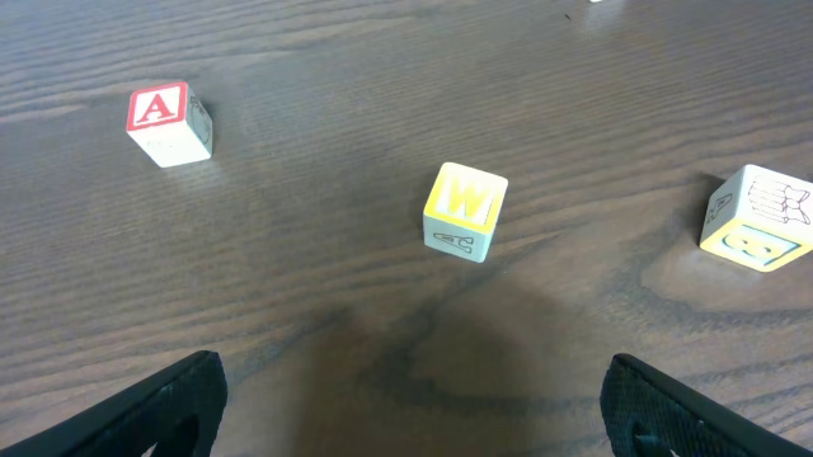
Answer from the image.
The TCP must translate sideways to align with the white block at (757, 229), by 142 mm to the right.
The estimated depth of the white block at (757, 229) from the camera is 166 mm.
